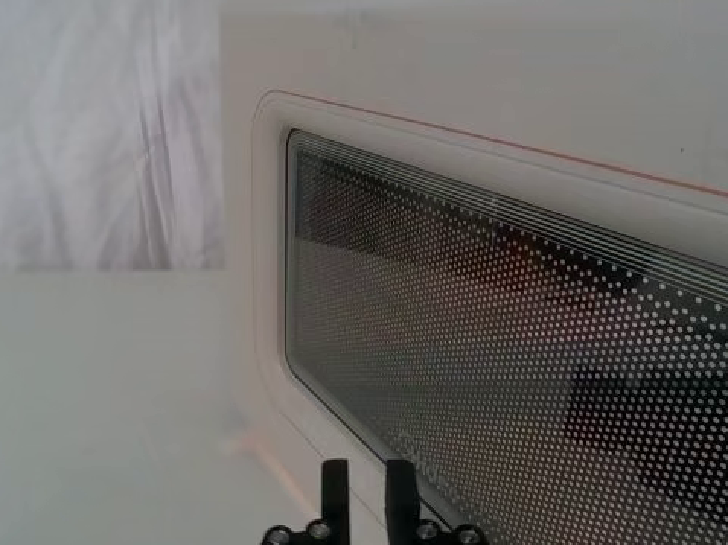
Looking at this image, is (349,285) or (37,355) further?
(37,355)

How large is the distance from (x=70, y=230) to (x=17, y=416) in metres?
0.310

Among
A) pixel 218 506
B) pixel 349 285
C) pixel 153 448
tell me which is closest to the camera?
pixel 349 285

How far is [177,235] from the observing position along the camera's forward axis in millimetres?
673

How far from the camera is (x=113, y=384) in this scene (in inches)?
17.00

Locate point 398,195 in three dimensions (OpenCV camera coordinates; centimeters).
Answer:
(1.2, -2.8, 21.9)

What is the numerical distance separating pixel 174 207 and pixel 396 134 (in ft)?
1.670

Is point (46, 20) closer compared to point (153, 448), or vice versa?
point (153, 448)

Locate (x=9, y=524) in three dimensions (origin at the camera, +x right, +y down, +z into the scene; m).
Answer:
(-0.190, 0.136, 0.312)

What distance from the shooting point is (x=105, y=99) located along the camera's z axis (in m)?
0.610

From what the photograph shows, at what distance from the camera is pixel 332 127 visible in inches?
9.18

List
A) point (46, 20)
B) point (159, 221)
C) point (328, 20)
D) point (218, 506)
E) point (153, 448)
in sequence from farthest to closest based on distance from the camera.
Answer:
point (159, 221)
point (46, 20)
point (153, 448)
point (218, 506)
point (328, 20)

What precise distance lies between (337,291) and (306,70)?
0.308ft

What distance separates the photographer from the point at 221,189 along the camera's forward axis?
66.1cm

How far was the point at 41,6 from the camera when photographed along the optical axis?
0.571m

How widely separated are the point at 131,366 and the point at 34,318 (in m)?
0.127

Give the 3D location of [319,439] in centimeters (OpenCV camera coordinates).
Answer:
(-2.3, 8.6, 30.9)

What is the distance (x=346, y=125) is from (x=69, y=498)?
0.265 meters

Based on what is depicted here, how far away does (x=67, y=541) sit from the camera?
0.304 metres

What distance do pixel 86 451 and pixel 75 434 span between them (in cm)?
2.0

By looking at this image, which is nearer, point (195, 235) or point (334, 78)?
point (334, 78)

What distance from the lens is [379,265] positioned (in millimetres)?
238

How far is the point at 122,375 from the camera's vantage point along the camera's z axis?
44.3cm
